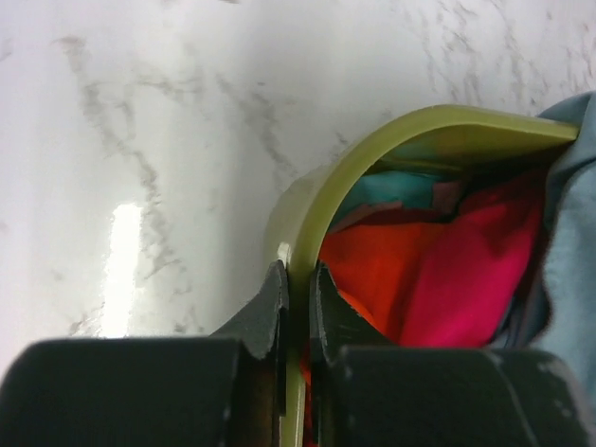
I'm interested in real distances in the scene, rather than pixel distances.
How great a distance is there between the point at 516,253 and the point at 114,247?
0.26m

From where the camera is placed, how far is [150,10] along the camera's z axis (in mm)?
256

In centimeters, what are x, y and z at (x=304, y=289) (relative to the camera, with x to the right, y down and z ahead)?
(0.2, 2.0, 11.1)

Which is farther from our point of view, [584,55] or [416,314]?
[584,55]

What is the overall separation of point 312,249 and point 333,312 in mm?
38

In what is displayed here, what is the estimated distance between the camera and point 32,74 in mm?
241

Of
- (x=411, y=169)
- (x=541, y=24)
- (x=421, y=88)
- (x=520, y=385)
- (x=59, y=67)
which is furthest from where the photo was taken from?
(x=541, y=24)

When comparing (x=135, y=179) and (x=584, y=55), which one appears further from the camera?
(x=584, y=55)

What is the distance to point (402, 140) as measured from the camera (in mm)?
139

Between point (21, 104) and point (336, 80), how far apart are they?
0.727 ft

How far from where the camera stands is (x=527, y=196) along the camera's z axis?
0.19 metres

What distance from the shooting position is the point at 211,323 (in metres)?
0.29

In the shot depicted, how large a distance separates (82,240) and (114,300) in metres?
0.05

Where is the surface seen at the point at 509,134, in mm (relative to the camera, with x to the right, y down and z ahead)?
(93, -40, 161)

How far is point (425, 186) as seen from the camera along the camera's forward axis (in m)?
0.23

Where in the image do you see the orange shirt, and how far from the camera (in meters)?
[394,270], 0.194 meters

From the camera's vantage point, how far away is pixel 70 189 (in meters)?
0.26

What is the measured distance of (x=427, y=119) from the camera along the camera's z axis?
14.3 centimetres
